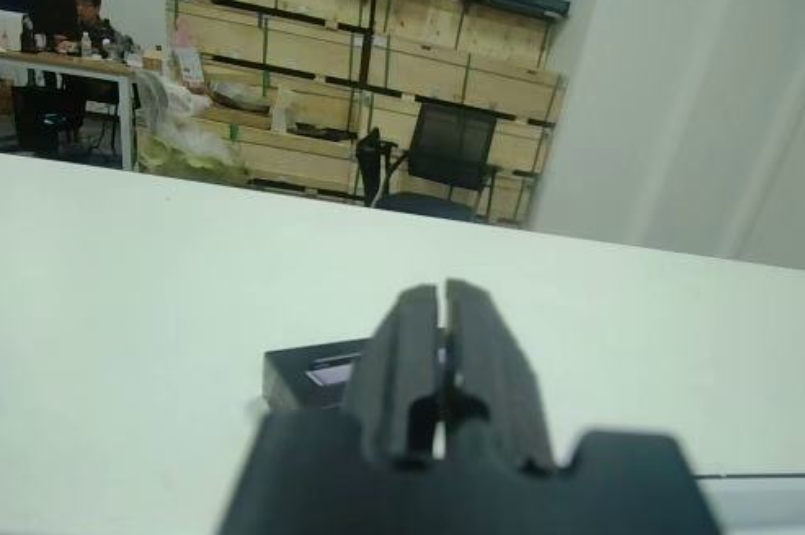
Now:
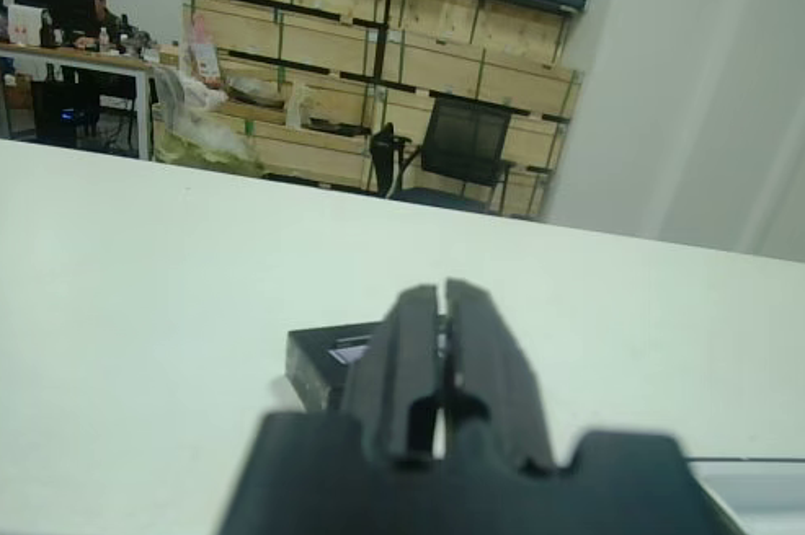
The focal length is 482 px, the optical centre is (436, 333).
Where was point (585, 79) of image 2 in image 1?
[569, 83]
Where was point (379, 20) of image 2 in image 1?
[364, 25]
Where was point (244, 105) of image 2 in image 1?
[228, 110]
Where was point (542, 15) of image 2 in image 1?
[527, 20]
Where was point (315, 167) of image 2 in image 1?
[302, 172]
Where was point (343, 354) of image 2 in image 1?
[320, 376]
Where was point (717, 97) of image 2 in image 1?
[699, 101]
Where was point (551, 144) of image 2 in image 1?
[536, 148]
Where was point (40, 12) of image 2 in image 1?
[20, 17]
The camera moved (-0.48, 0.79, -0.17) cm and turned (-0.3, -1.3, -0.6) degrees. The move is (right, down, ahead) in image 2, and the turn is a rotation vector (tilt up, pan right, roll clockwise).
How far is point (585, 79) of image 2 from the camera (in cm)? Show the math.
Same point in image 1: (569, 83)
Lens distortion: small
Corrected for the turn = (569, 83) rotated by (0.3, 1.3, 0.6) degrees = (584, 80)
Shift in x = 584 − 585 = -1 px, too small to triangulate
Depth ≈ 243.3 cm
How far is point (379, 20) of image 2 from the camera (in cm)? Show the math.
Same point in image 1: (364, 25)
Lens distortion: small
Corrected for the turn = (364, 25) rotated by (0.3, 1.3, 0.6) degrees = (378, 22)
Shift in y = 22 − 20 = 2 px, too small to triangulate
Depth ≈ 254.7 cm
